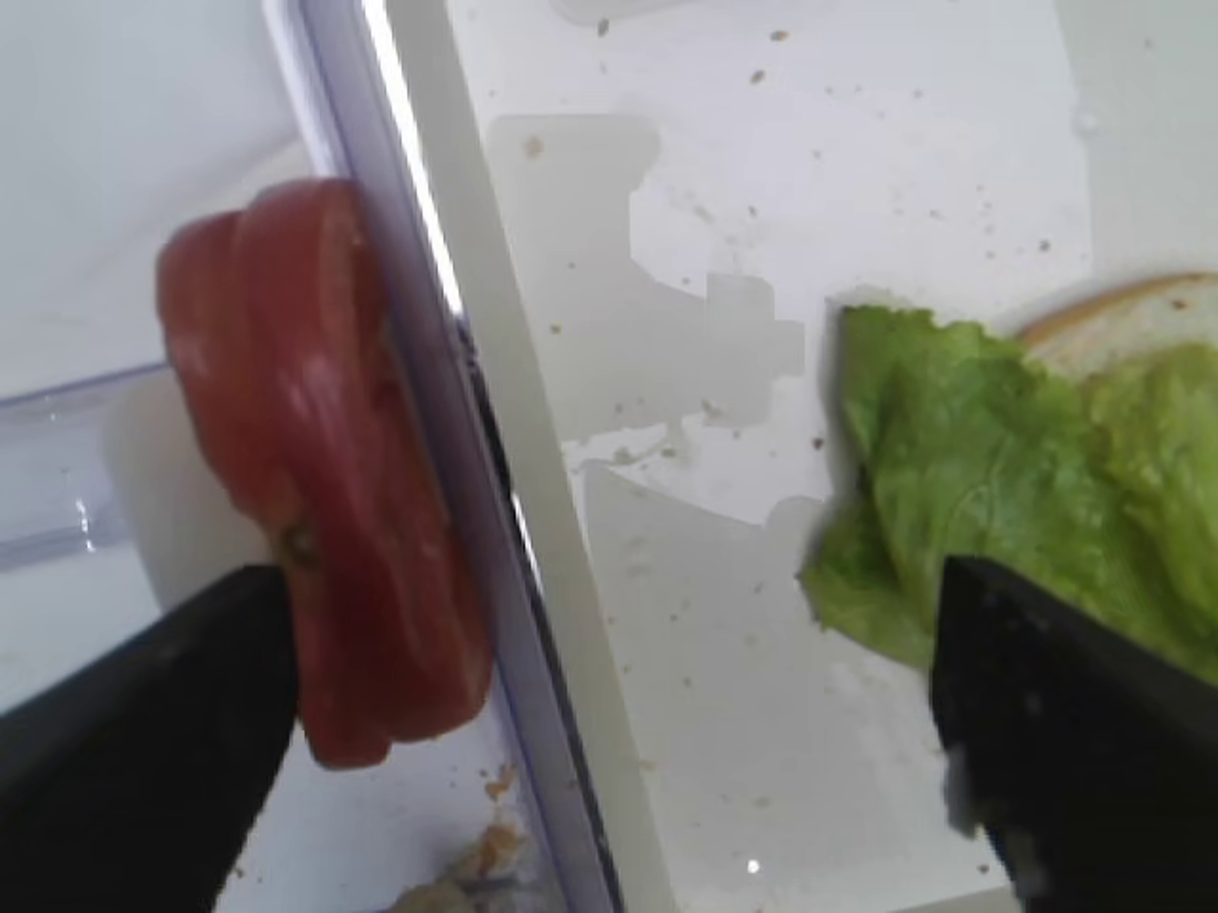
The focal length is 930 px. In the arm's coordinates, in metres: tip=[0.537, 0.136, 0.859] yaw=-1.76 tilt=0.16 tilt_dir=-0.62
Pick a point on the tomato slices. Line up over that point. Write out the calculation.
Tomato slices: at (313, 544)
Where the gripper would land: (588, 464)
Offset right in the image ≈ -0.043 m
Offset up in the image ≈ 0.005 m (measured parallel to the ground, though from here the point appears below the landing spot)
Image right, in the arm's axes = (cos(yaw), sin(yaw)) = (cos(-1.76), sin(-1.76)) = (-0.188, -0.982)
Image up, in the arm's axes = (-sin(yaw), cos(yaw)) = (0.982, -0.188)
Move = offset right * image right + offset up * image up = -0.043 * (-0.188, -0.982) + 0.005 * (0.982, -0.188) = (0.013, 0.041) m
Goal = tip + move = (0.537, 0.136) + (0.013, 0.041) = (0.550, 0.177) m
Distance to move = sqrt(0.013^2 + 0.041^2) = 0.043 m
Lined up before the move (within 0.02 m)? 0.043 >= 0.02, so no
